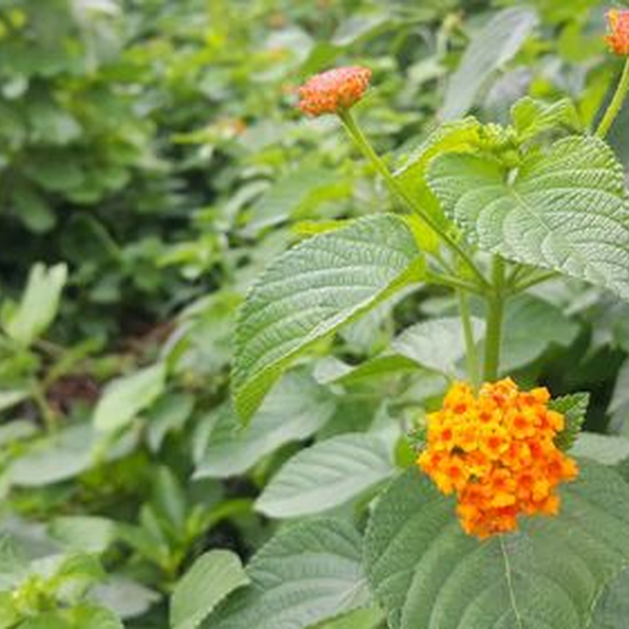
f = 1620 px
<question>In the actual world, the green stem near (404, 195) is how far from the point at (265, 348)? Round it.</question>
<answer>about 2 in</answer>
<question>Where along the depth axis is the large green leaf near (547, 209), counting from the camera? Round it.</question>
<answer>about 14 in</answer>
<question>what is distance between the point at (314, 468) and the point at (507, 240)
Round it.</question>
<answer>about 5 in</answer>
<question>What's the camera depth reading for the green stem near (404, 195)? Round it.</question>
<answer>about 15 in</answer>
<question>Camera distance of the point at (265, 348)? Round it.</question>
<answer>about 14 in</answer>
